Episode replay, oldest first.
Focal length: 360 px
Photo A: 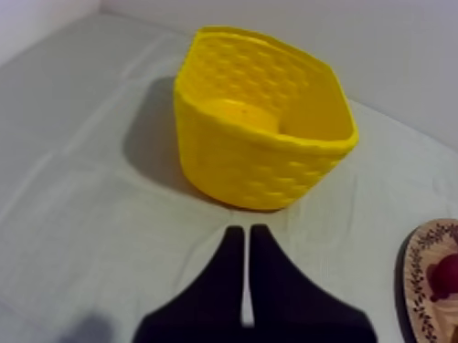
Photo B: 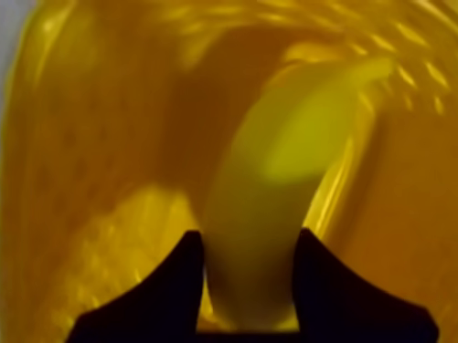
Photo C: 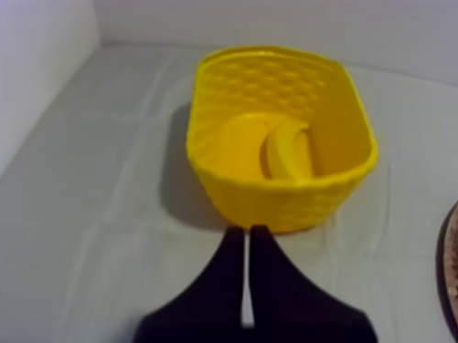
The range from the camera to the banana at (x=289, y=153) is 48.2 centimeters.
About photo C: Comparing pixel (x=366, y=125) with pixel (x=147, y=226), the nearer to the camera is pixel (x=366, y=125).
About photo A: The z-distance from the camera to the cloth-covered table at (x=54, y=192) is 34.2 centimeters.
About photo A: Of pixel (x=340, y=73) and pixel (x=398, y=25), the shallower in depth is pixel (x=398, y=25).
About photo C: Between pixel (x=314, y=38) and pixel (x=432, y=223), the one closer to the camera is pixel (x=432, y=223).
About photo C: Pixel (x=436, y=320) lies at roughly 31.9 centimeters from the camera.
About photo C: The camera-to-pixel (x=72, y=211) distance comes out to 44.3 centimeters.
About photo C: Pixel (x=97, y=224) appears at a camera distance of 42.8 centimeters.
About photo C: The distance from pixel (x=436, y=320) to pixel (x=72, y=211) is 47.3 centimeters.
